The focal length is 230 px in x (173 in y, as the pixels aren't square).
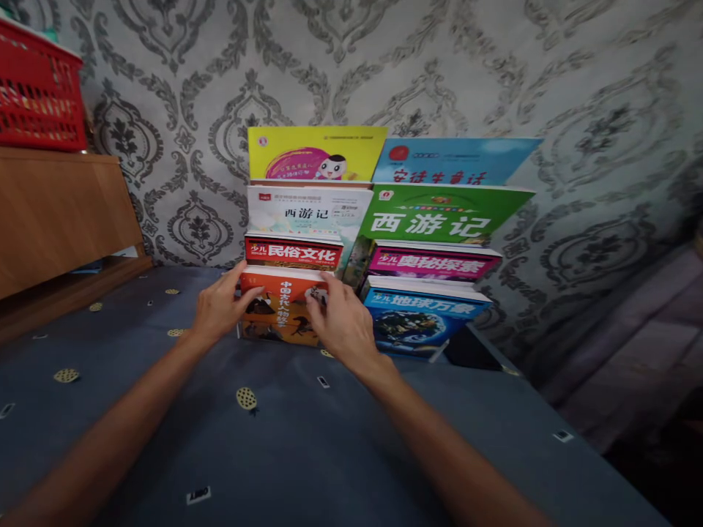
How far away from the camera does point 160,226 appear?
23.07 inches

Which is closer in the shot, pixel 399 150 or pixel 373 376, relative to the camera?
pixel 373 376

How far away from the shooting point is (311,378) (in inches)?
14.91

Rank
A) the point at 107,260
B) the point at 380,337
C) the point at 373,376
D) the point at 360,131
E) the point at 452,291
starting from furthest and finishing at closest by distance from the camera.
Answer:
the point at 107,260, the point at 380,337, the point at 452,291, the point at 360,131, the point at 373,376

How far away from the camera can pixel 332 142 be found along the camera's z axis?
0.32 meters

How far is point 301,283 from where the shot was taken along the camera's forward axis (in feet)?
1.14

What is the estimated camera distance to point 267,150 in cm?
31.0

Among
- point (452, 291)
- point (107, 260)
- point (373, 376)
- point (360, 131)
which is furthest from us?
point (107, 260)

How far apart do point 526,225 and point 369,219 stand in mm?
574

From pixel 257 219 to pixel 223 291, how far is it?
0.16 meters

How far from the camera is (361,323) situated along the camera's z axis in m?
0.30

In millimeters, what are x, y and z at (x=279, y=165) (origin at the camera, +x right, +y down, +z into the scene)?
(-103, -193, 328)

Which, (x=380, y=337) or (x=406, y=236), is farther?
(x=380, y=337)

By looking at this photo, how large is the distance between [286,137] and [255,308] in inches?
13.78

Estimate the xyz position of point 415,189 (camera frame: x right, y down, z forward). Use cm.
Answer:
(7.3, -12.4, 34.0)

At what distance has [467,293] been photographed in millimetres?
396

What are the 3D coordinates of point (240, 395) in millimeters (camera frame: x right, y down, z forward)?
(-158, 262, 312)

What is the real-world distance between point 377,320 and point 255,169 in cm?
36.9

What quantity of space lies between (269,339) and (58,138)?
0.66m

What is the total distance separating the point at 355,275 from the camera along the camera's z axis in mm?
443

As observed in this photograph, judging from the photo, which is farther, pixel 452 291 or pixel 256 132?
pixel 452 291

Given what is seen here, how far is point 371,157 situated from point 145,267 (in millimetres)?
743

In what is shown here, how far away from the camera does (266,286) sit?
346mm
